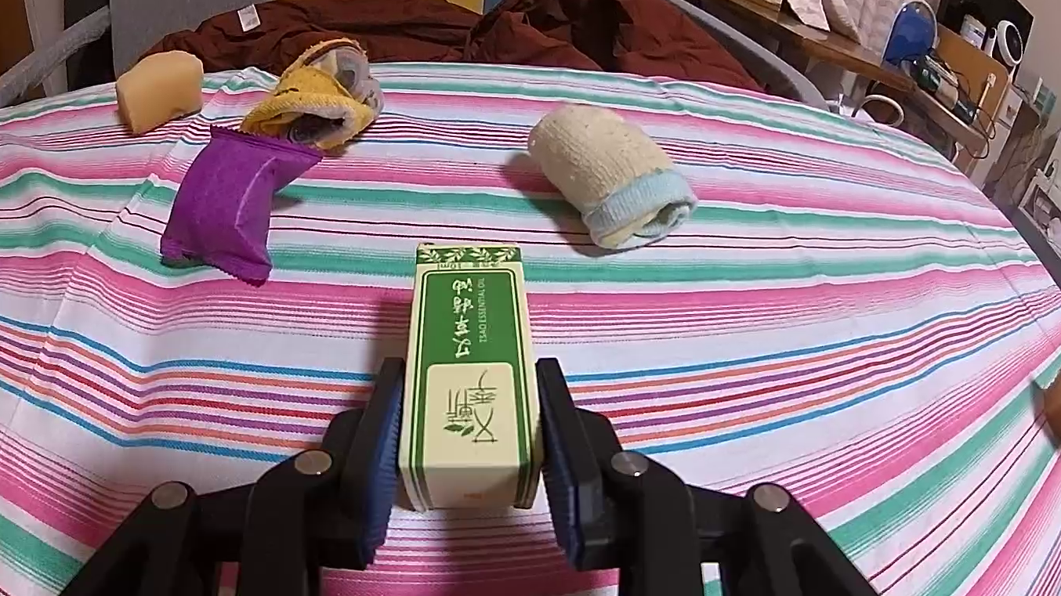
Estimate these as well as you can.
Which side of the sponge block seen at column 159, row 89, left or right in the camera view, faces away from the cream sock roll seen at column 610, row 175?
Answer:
Left
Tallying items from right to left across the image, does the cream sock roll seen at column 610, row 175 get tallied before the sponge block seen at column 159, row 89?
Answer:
Yes
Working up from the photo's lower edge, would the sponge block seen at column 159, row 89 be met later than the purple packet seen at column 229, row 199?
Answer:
Yes
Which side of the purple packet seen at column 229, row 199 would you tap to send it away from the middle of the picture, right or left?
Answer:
Right
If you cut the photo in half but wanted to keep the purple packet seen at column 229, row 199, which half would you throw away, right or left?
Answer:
Right
